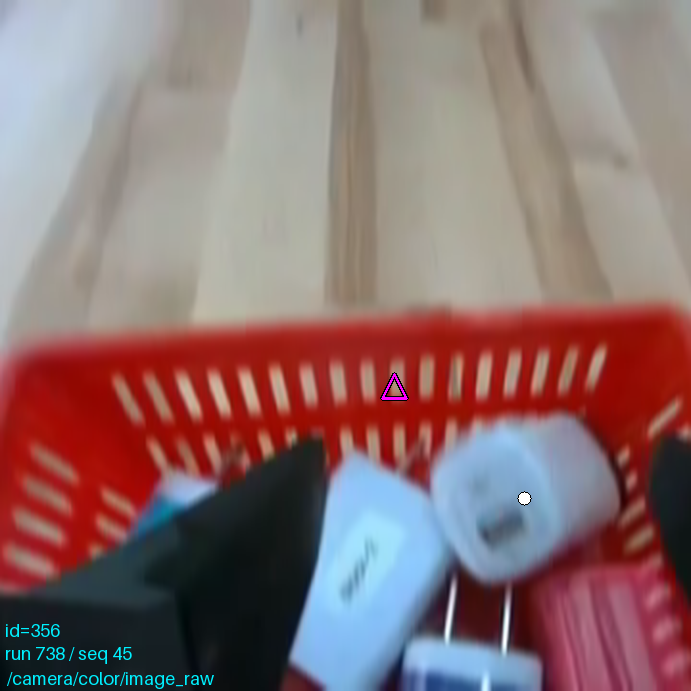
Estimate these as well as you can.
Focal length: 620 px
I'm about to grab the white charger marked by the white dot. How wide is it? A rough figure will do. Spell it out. four centimetres
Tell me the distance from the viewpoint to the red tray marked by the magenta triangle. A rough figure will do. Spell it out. fifteen centimetres
